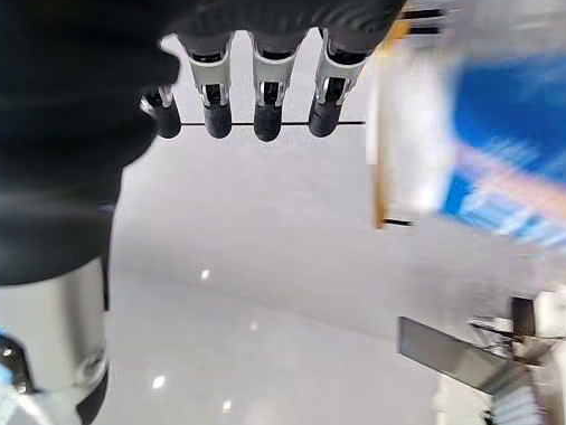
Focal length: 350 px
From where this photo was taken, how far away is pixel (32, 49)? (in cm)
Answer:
Roughly 3.8cm.
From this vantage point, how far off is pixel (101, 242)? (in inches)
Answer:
Roughly 3.3in from the viewpoint.
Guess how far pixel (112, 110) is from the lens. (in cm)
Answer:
Looks like 5.1cm.
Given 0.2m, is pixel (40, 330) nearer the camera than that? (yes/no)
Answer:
Yes
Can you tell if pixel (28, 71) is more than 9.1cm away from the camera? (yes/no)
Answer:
No
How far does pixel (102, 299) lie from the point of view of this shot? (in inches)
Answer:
I'd say 4.1in.
